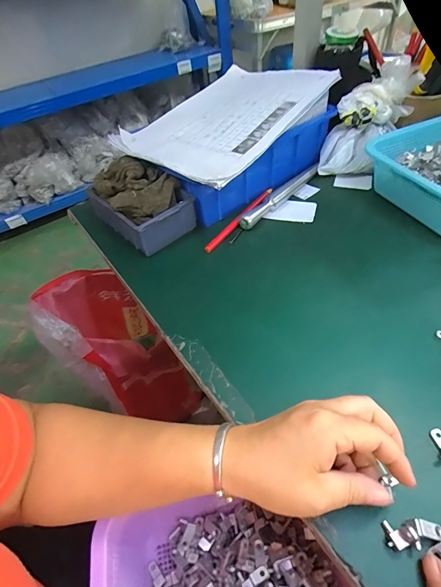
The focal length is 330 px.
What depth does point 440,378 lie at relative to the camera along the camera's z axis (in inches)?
11.85

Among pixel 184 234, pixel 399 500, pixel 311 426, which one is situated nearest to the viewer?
pixel 311 426

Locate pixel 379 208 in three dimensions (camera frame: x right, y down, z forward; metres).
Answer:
(0.236, -0.126, 0.486)

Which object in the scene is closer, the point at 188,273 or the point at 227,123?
the point at 188,273

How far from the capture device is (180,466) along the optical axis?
0.766 ft

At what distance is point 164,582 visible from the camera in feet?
0.99

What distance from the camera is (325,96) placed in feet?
1.60

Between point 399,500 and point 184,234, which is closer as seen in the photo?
point 399,500

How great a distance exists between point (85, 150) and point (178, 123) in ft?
5.29

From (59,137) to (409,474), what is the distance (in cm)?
225.4

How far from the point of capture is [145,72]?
1783 millimetres

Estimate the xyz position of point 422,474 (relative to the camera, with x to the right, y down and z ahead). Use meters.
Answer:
(0.155, 0.139, 0.251)

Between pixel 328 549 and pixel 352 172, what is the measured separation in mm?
485

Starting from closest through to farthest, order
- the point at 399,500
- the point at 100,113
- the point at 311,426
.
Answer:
the point at 311,426 < the point at 399,500 < the point at 100,113

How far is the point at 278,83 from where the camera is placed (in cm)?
51.8

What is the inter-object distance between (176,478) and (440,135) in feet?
1.92

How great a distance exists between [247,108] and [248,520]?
0.54 m

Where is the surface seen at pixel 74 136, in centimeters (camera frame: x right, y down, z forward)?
(-86.2, -92.3, 192.9)

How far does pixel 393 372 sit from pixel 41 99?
2124 mm

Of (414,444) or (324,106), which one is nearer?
(414,444)

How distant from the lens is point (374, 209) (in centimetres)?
48.6

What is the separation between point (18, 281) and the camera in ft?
5.51

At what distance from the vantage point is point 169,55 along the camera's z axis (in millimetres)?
1720
